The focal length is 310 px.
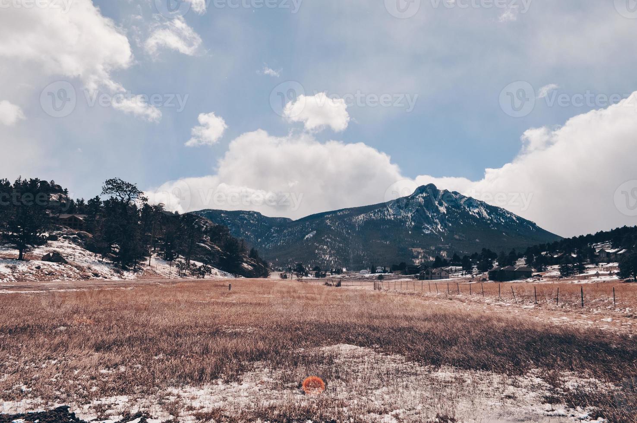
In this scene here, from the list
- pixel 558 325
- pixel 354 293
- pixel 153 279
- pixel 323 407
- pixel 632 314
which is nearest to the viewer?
pixel 323 407

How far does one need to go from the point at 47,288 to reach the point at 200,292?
1334 centimetres

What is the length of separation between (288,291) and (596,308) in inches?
1275

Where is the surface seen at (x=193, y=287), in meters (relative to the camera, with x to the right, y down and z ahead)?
(-17.44, 10.54, 42.56)

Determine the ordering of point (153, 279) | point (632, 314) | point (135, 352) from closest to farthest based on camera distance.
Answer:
point (135, 352), point (632, 314), point (153, 279)

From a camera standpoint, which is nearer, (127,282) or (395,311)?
(395,311)

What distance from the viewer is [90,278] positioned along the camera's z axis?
48.8 meters

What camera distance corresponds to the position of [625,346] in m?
12.8

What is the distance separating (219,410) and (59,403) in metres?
3.51

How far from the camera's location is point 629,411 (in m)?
6.77

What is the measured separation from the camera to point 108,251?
68562mm

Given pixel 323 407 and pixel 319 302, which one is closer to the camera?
pixel 323 407

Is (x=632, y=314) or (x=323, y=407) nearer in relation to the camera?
(x=323, y=407)

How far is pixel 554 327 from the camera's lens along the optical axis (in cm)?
1677

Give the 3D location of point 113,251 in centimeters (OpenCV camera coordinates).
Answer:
(-4760, 928, 7112)

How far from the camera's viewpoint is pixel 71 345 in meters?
10.6

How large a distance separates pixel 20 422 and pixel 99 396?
1549 mm

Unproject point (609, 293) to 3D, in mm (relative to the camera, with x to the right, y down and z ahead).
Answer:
(29416, 8308, 30922)

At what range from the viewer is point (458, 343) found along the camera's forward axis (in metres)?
13.0

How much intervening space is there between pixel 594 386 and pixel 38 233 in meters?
67.7

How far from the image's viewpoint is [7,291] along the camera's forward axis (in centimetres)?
2516

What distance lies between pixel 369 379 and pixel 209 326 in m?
9.38

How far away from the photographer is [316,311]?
70.7ft
